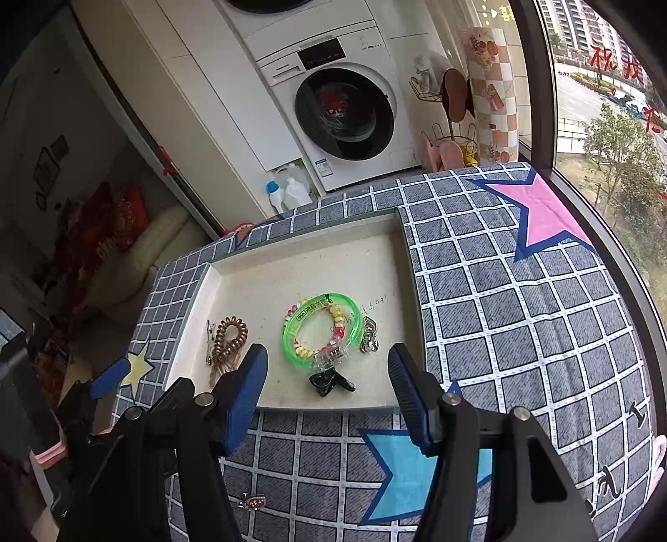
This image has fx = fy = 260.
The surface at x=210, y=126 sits 34.8 inches from the camera.
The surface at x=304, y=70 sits 34.3 inches from the camera.
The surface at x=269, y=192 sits 51.7 inches from the camera.
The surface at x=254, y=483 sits 7.0 inches from the camera.
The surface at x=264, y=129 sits 45.2 inches from the camera.
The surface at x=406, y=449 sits 6.3 inches from the camera.
